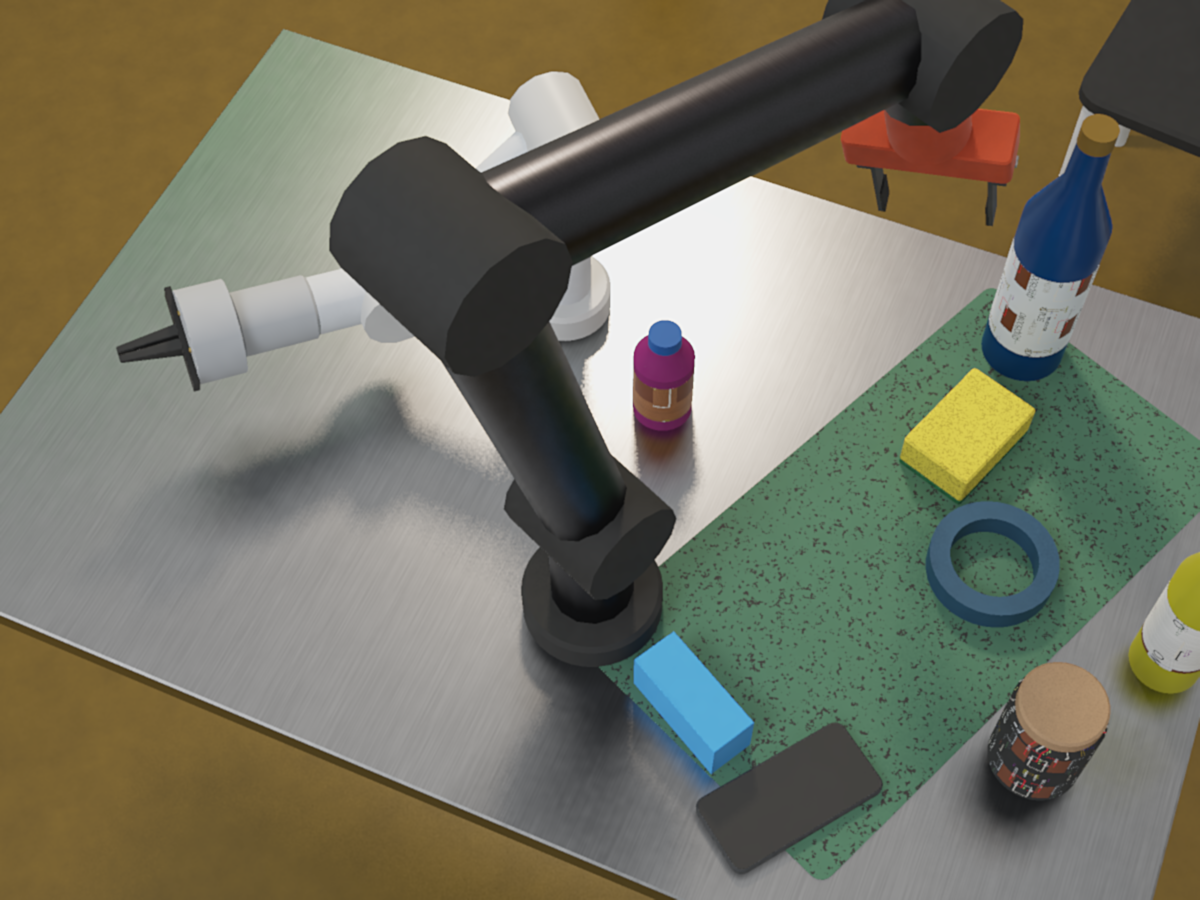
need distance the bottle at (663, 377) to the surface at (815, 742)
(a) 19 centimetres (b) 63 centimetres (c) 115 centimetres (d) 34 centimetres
d
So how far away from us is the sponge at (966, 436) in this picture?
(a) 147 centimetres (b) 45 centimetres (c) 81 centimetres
a
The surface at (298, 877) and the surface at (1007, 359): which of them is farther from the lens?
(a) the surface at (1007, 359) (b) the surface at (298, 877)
b
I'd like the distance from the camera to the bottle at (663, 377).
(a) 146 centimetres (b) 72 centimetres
a
